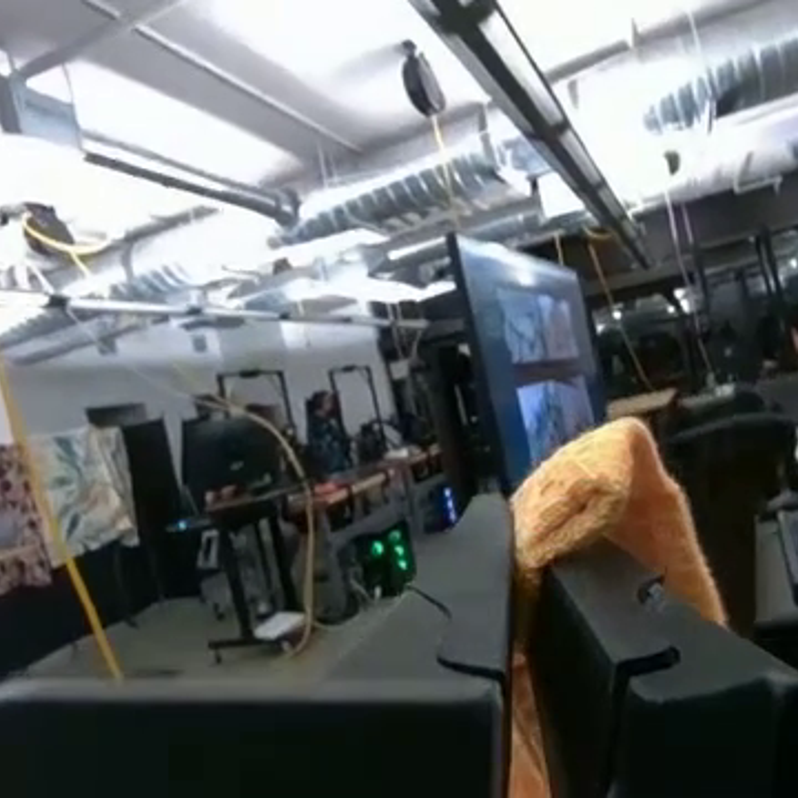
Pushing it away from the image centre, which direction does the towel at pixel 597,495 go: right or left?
Right.

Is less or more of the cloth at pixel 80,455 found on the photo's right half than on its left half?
Less.

